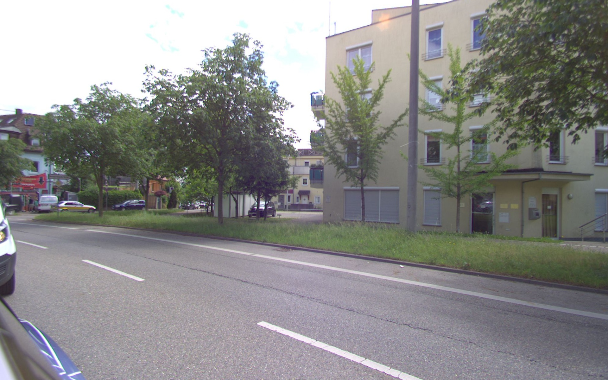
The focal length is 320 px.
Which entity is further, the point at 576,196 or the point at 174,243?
the point at 576,196

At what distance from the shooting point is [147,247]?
9.98m

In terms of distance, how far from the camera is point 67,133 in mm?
18051

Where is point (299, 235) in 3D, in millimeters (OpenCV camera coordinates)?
(6, 1622, 11353)

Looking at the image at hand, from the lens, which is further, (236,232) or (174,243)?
(236,232)

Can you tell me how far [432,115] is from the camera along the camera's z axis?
48.2 feet

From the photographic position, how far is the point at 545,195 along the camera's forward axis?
51.3 feet

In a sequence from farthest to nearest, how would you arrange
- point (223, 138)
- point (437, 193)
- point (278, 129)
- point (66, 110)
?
point (66, 110) → point (437, 193) → point (223, 138) → point (278, 129)

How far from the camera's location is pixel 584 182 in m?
15.6

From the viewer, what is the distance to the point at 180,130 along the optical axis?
14.2m

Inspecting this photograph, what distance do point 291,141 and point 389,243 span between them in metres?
6.00

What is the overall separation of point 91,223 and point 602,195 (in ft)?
91.7

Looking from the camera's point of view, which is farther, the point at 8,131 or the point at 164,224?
the point at 8,131

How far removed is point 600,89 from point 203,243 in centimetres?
1167

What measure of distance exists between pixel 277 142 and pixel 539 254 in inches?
389

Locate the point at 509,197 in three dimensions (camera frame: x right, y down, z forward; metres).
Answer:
(10.20, 0.40, 15.37)

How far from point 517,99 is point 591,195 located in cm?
1319

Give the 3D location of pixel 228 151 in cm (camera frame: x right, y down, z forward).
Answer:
(-318, -162, 1426)

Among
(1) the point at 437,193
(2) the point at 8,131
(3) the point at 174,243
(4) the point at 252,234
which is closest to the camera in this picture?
(3) the point at 174,243

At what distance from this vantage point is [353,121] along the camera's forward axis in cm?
1650

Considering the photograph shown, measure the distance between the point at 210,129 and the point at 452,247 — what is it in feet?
29.9

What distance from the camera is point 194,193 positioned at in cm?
2489

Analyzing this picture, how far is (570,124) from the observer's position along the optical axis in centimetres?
853
